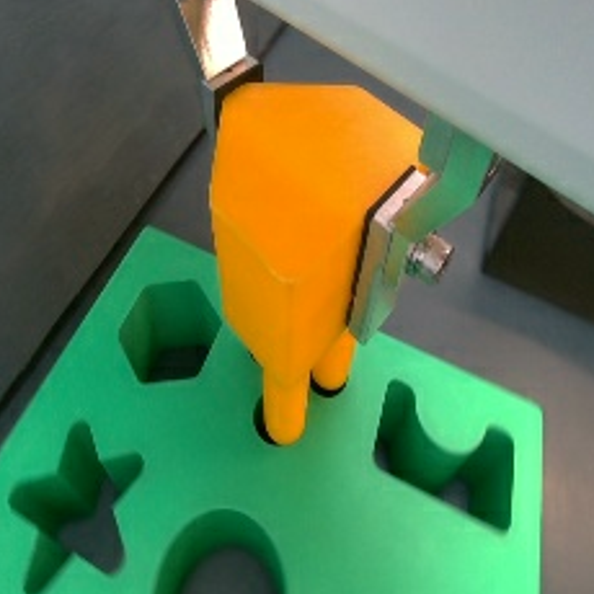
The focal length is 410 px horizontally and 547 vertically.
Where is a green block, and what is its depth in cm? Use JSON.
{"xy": [145, 414], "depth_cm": 19.0}
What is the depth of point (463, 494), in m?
0.223
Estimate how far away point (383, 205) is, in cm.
11.6
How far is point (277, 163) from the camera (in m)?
0.120
